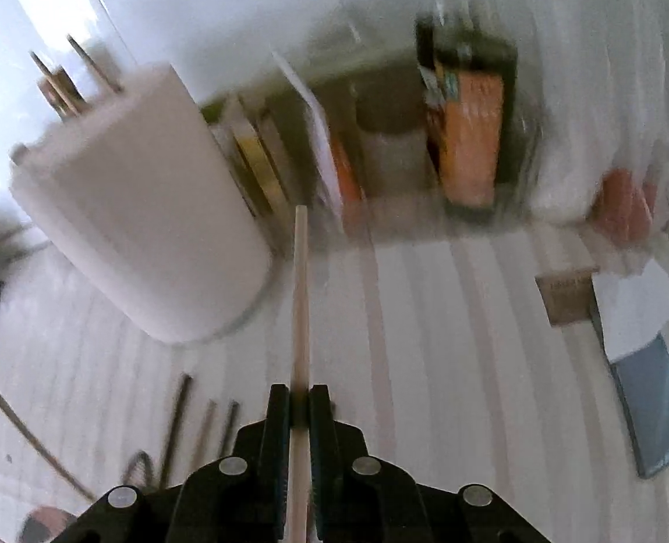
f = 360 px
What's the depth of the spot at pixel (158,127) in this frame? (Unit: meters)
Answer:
0.161 m from the camera.
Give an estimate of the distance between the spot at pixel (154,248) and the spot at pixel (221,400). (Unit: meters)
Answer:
It's about 0.128 m.
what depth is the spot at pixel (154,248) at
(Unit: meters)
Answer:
It's about 0.190 m away.
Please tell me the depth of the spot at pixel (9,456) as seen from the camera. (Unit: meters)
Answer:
I'd estimate 0.237 m.
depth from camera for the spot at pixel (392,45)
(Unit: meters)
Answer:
0.273 m.
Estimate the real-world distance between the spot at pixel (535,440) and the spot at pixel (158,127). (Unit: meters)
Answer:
~0.289 m
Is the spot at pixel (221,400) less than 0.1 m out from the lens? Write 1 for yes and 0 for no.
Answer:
0
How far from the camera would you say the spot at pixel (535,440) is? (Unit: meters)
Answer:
About 0.187 m.
